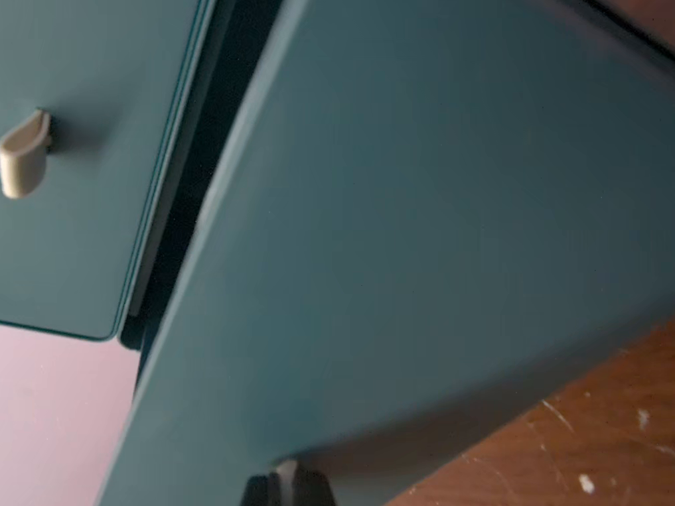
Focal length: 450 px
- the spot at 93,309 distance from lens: 17.2 centimetres
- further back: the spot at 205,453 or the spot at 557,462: the spot at 557,462
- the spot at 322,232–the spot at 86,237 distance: 12.2 centimetres
